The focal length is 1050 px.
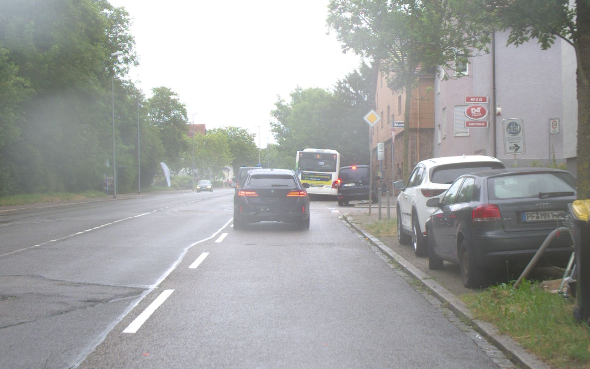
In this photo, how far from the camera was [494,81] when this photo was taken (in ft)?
149

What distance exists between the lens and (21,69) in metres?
48.0

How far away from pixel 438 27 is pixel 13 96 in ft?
101

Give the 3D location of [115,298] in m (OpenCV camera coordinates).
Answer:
(-1.98, 1.30, 11.75)

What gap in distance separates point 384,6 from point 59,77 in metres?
38.7

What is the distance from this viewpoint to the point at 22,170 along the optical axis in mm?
60873

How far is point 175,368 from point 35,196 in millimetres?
47422

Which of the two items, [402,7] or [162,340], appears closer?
[162,340]

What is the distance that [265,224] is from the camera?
26.2 meters

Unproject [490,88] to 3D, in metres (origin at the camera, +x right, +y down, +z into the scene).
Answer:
(8.71, -4.06, 46.44)

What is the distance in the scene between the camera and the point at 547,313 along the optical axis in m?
9.41

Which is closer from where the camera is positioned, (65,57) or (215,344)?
(215,344)

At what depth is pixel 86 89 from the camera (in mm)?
60372

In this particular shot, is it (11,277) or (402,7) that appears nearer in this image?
(11,277)

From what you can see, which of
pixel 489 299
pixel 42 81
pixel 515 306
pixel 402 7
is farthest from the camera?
pixel 42 81

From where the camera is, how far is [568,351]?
811cm

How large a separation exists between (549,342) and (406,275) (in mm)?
6229

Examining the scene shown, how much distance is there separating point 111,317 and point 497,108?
119 ft

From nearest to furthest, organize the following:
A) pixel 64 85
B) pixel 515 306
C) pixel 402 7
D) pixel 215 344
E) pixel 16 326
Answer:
pixel 215 344
pixel 16 326
pixel 515 306
pixel 402 7
pixel 64 85

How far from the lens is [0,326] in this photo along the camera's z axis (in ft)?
31.4

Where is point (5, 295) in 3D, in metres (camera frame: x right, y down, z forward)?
(-3.16, 1.25, 11.57)

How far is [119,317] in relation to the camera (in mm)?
10249

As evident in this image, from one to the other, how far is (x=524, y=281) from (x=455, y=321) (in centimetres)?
191
